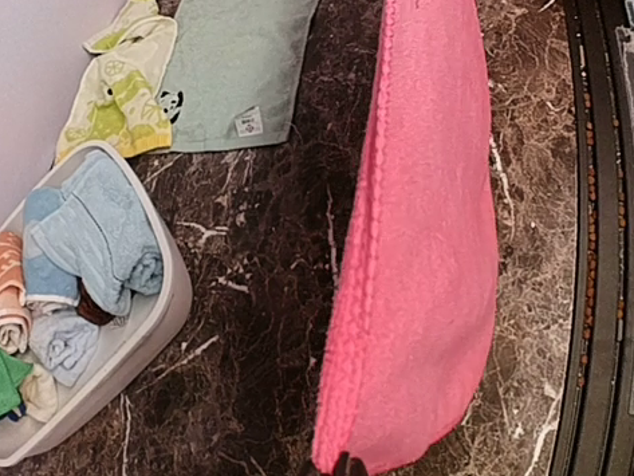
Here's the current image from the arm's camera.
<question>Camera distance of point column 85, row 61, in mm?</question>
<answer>689 mm.</answer>
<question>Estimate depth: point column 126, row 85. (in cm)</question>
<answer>58.5 cm.</answer>
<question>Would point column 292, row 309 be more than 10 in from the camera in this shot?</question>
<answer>Yes.</answer>
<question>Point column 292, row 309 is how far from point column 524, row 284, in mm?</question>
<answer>209 mm.</answer>
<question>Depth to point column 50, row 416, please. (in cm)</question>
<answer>45.4 cm.</answer>
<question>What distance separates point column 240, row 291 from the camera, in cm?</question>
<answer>44.6 cm.</answer>
